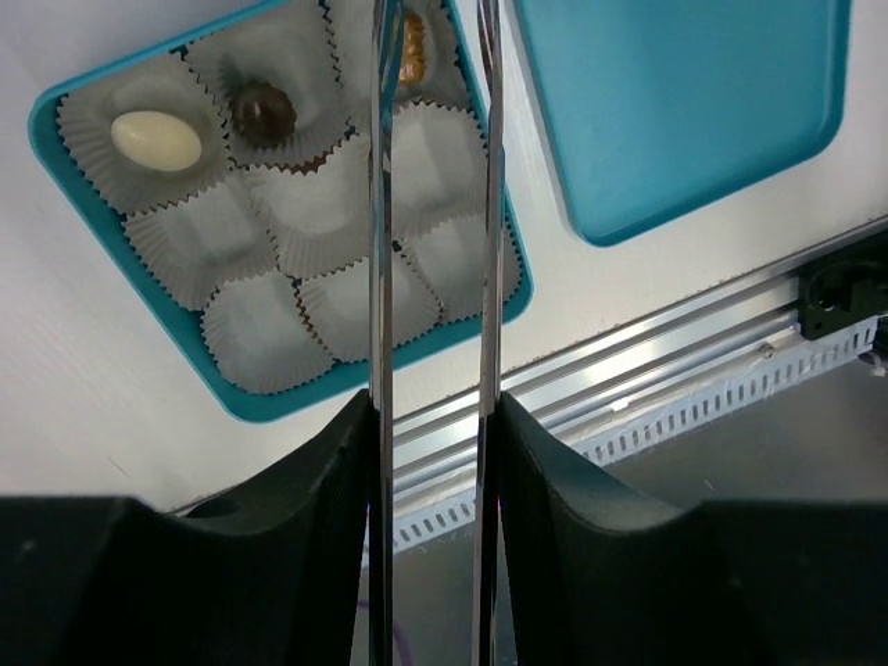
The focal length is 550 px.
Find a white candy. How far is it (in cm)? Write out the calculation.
Pixel: (157, 139)
Edges: (149, 168), (162, 113)
Span in the image = √((162 − 149)² + (168 − 113)²) = 57 px
Real span ≈ 2.8 cm
Distance from the camera = focal length × real span ÷ span in the image = 550 × 2.8 ÷ 57 = 27.0 cm
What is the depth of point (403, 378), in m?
0.379
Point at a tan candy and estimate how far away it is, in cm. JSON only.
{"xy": [412, 47], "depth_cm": 26.3}
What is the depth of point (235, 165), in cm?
26.2
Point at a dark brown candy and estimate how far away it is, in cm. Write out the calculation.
Pixel: (261, 113)
Edges: (263, 82), (263, 147)
Span in the image = 147 − 82 = 65 px
Real span ≈ 3.0 cm
Distance from the camera = focal length × real span ÷ span in the image = 550 × 3.0 ÷ 65 = 25.4 cm
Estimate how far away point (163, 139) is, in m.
0.259
